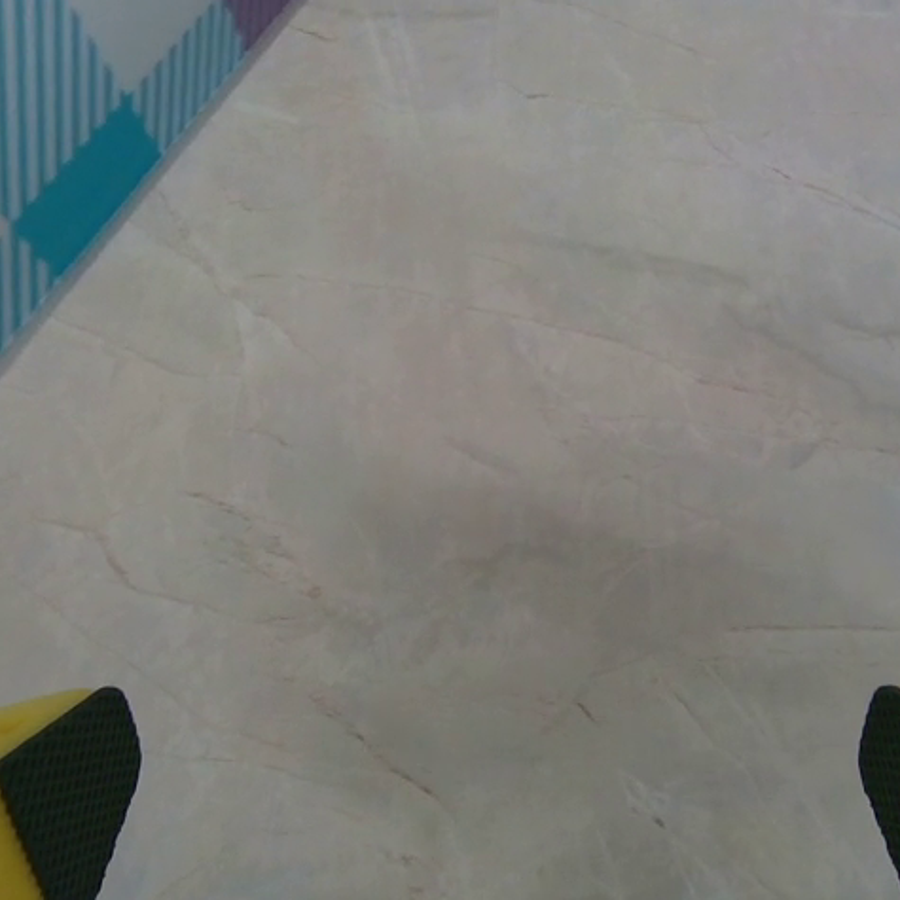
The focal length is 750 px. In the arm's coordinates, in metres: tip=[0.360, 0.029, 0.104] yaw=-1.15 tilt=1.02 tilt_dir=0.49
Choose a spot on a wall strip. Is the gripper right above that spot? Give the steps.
Wall strip: at (27, 162)
Where the gripper would land: (537, 808)
Gap right in the picture ≈ -0.207 m
Gap up in the picture ≈ 0.253 m
Picture right, in the arm's axes = (cos(yaw), sin(yaw)) = (cos(-1.15), sin(-1.15)) = (0.408, -0.913)
Picture up, in the arm's axes = (-sin(yaw), cos(yaw)) = (0.913, 0.408)
Move = gap right × picture right + gap up × picture up = -0.207 × (0.408, -0.913) + 0.253 × (0.913, 0.408) = (0.147, 0.292) m
Target = tip + move = (0.360, 0.029) + (0.147, 0.292) = (0.507, 0.321) m
Distance to move = √(0.147² + 0.292²) = 0.327 m
Lined up (within 0.02 m)? 0.327 ≥ 0.02, so no
